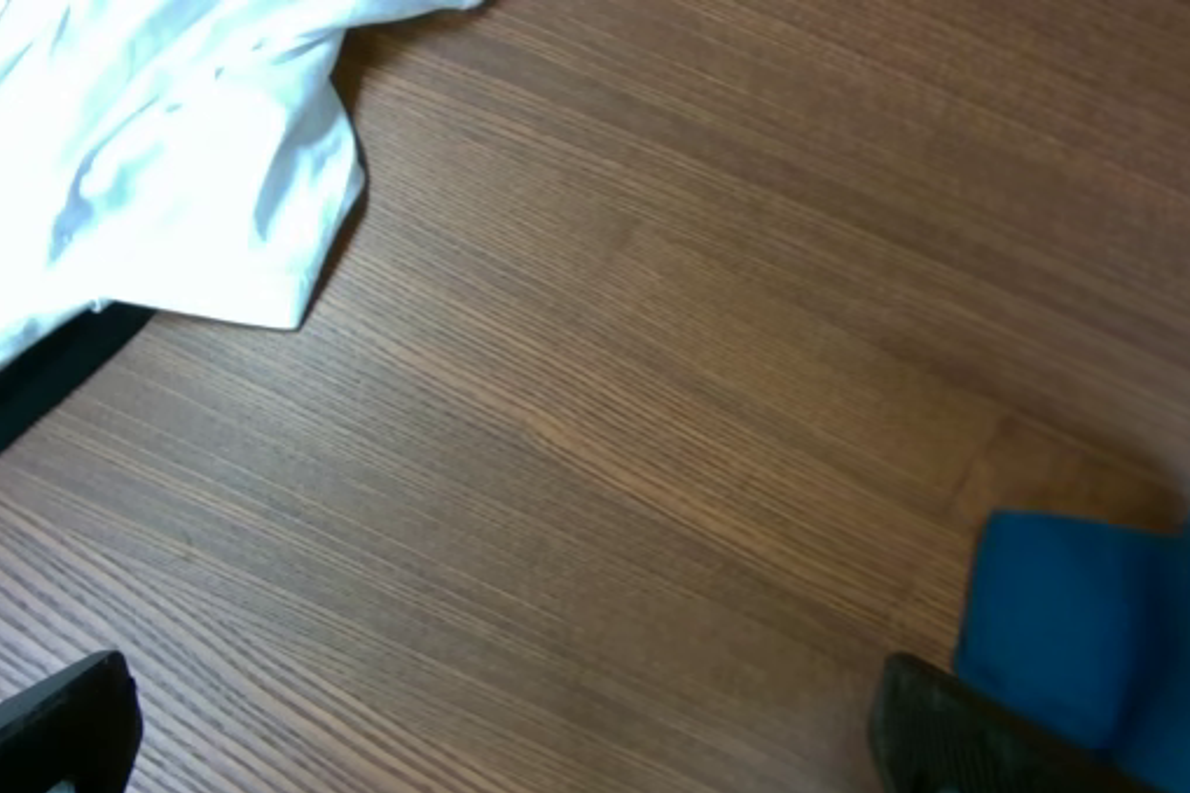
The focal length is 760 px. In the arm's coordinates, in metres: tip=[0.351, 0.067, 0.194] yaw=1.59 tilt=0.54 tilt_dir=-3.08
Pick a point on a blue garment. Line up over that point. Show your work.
Blue garment: pixel (1109, 623)
Going straight down, the gripper lands at: (520, 551)
Offset right in the picture: about 0.225 m
Offset up in the picture: about -0.023 m
Picture right, in the arm's axes = (cos(yaw), sin(yaw)) = (cos(1.59), sin(1.59)) = (-0.019, 1.000)
Picture up, in the arm's axes = (-sin(yaw), cos(yaw)) = (-1.000, -0.019)
Move = offset right * picture right + offset up * picture up = 0.225 * (-0.019, 1.000) + (-0.023) * (-1.000, -0.019) = (0.019, 0.225) m
Goal = tip + move = (0.351, 0.067) + (0.019, 0.225) = (0.370, 0.292) m
Distance to move = sqrt(0.019^2 + 0.225^2) = 0.226 m
Lined up already (within 0.02 m)? 0.226 >= 0.02, so no
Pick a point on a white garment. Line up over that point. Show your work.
White garment: pixel (54, 155)
Going straight down, the gripper lands at: (520, 551)
Offset right in the picture: about -0.169 m
Offset up in the picture: about 0.142 m
Picture right, in the arm's axes = (cos(yaw), sin(yaw)) = (cos(1.59), sin(1.59)) = (-0.019, 1.000)
Picture up, in the arm's axes = (-sin(yaw), cos(yaw)) = (-1.000, -0.019)
Move = offset right * picture right + offset up * picture up = -0.169 * (-0.019, 1.000) + 0.142 * (-1.000, -0.019) = (-0.139, -0.172) m
Goal = tip + move = (0.351, 0.067) + (-0.139, -0.172) = (0.212, -0.105) m
Distance to move = sqrt((-0.139)^2 + (-0.172)^2) = 0.221 m
Lined up already (within 0.02 m)? 0.221 >= 0.02, so no
